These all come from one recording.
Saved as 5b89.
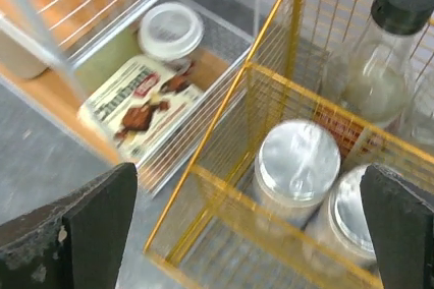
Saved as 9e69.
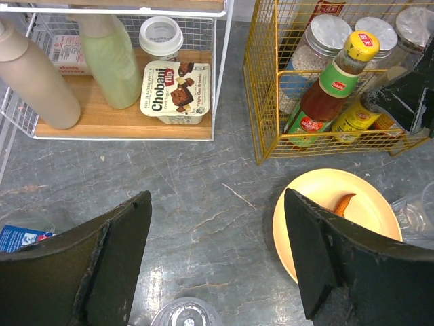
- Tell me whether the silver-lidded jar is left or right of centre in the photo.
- Right.
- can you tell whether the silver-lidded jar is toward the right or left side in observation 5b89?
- Right.
